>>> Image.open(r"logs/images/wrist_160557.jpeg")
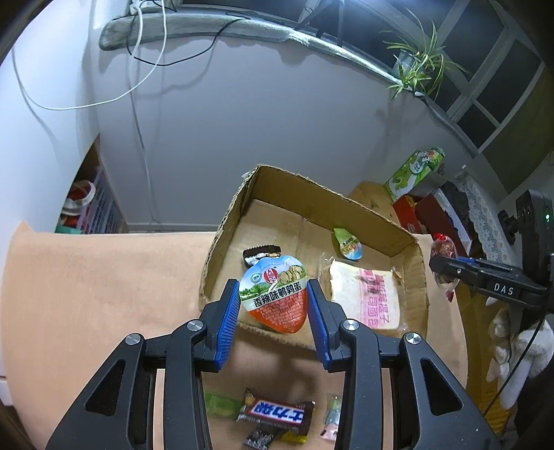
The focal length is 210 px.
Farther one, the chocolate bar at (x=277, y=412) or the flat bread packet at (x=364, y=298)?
flat bread packet
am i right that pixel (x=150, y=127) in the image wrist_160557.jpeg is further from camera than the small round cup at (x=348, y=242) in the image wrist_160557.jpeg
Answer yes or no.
yes
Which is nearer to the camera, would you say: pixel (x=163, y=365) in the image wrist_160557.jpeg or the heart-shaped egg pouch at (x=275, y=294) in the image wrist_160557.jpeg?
pixel (x=163, y=365) in the image wrist_160557.jpeg
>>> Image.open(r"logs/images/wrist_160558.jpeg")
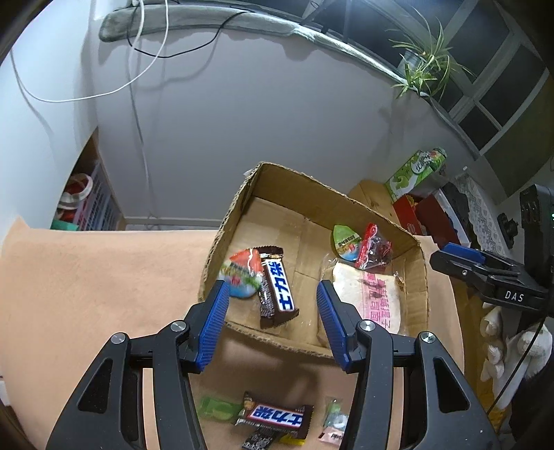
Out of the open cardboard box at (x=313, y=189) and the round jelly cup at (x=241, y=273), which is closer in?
round jelly cup
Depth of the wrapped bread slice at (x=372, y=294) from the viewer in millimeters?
214
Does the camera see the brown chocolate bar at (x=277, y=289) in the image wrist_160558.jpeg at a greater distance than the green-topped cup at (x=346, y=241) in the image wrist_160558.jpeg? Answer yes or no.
no
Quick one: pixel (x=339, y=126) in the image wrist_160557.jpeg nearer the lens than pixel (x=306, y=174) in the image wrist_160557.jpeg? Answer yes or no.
yes
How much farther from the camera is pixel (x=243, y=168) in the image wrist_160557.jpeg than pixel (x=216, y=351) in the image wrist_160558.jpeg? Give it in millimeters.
505
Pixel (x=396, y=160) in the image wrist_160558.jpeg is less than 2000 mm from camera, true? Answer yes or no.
yes
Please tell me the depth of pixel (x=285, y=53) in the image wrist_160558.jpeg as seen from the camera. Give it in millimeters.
353
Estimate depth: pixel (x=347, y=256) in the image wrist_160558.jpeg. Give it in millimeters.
251
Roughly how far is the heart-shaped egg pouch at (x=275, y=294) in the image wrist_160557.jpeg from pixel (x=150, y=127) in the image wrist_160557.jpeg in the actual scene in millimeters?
579
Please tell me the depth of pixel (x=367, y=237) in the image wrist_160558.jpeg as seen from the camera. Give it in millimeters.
233
